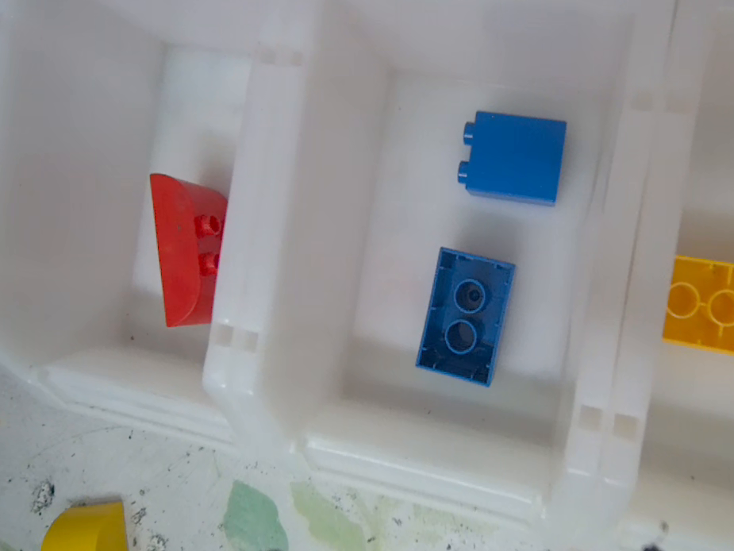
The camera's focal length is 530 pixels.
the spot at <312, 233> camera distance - 199 mm.
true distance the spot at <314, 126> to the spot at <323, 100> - 10 mm.
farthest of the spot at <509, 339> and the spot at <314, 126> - The spot at <509, 339>.
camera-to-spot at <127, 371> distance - 262 mm.
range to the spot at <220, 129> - 281 mm.
